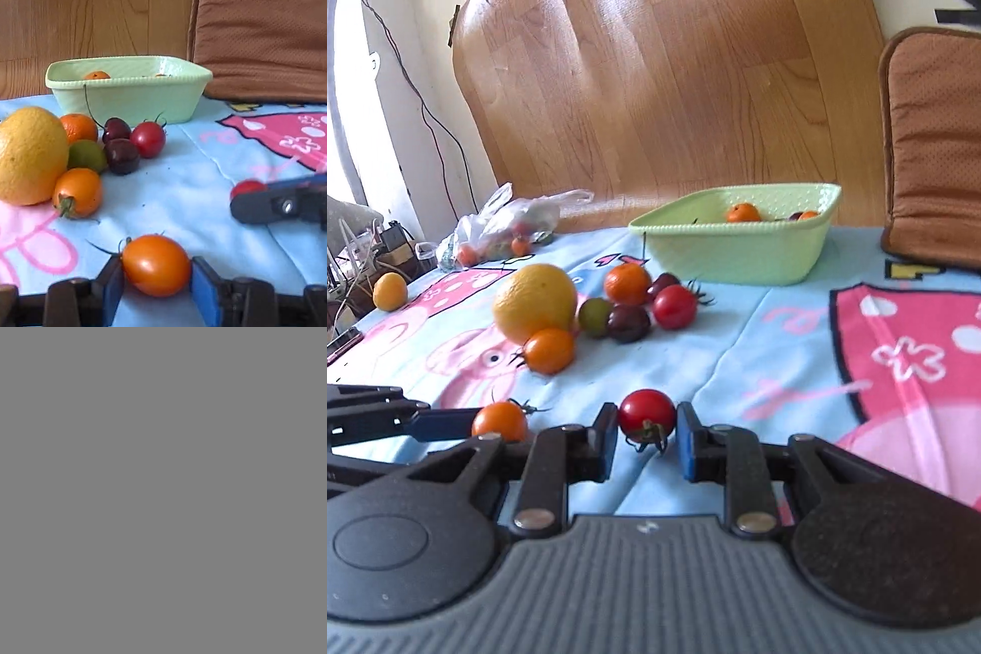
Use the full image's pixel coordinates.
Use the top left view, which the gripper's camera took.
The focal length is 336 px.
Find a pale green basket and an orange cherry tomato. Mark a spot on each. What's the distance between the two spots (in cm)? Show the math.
Pale green basket: at (128, 93), depth ≈ 30.7 cm
Orange cherry tomato: at (156, 272), depth ≈ 13.7 cm
Difference across the image ≈ 12.7 cm
Depth difference = 30.7 - 13.7 = 17.0 cm
Distance = √(difference across the image² + depth difference²) = √(12.7² + 17.0²) = 21.2 cm
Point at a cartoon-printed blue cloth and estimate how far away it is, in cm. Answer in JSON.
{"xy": [175, 184], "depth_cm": 24.2}
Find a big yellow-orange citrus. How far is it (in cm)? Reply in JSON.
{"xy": [23, 156], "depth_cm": 18.5}
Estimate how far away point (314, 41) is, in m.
0.56
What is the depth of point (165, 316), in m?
0.15
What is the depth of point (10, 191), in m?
0.19
